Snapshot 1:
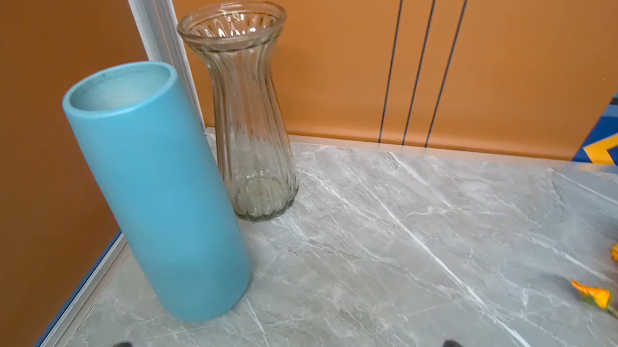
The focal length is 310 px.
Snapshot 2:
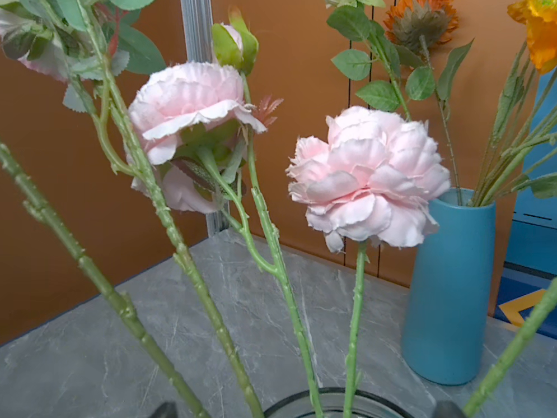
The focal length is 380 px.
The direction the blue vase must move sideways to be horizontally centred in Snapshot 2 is left.
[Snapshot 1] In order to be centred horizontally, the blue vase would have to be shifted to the right.
